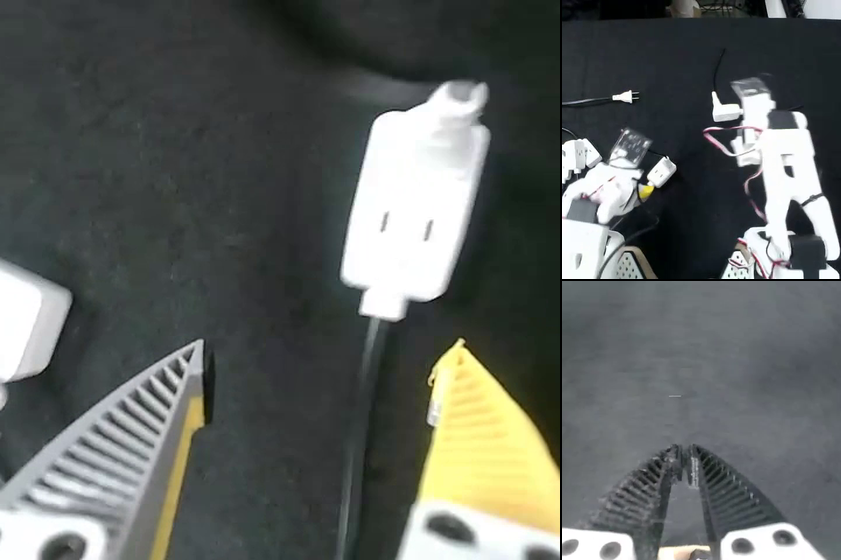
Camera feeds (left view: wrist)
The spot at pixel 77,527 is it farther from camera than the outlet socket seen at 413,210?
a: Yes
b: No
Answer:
b: No
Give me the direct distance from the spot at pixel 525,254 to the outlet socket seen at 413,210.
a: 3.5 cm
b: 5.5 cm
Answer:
a: 3.5 cm
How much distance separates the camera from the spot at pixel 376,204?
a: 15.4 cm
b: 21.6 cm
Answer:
a: 15.4 cm
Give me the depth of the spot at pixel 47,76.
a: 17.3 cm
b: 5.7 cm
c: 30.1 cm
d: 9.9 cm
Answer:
a: 17.3 cm
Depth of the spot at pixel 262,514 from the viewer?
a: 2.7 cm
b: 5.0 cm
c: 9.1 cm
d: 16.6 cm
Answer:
d: 16.6 cm
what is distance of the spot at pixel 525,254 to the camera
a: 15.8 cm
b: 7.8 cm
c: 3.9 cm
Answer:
a: 15.8 cm
